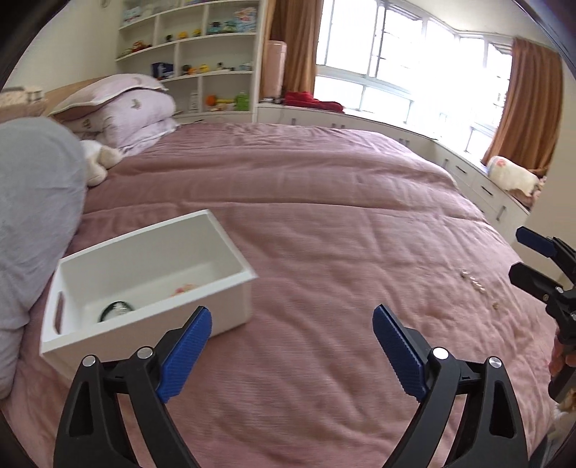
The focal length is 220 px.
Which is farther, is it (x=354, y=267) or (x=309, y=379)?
(x=354, y=267)

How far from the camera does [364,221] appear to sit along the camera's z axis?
0.487m

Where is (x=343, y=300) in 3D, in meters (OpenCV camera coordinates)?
(0.081, 0.080, 0.324)

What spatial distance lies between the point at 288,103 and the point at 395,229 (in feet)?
5.542

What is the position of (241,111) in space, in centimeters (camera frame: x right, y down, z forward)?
(-32.9, -92.3, 126.4)

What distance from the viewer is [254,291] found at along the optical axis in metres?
0.339

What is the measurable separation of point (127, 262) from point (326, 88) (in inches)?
99.65

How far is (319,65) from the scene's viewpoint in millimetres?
1739

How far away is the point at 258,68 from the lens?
1.118 meters

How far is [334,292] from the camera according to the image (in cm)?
33.7

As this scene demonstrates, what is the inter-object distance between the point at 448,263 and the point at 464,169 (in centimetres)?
170.2

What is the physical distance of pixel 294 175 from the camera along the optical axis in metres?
0.597

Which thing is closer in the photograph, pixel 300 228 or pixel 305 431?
pixel 305 431

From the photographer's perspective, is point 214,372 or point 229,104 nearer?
point 214,372

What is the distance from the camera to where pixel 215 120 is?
1270 millimetres

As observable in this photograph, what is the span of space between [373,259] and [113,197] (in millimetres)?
715

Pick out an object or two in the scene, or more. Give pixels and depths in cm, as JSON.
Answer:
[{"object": "white box", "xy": [144, 284], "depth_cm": 32.4}, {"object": "pink bed", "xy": [324, 223], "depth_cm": 46.6}]

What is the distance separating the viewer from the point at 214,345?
257 millimetres
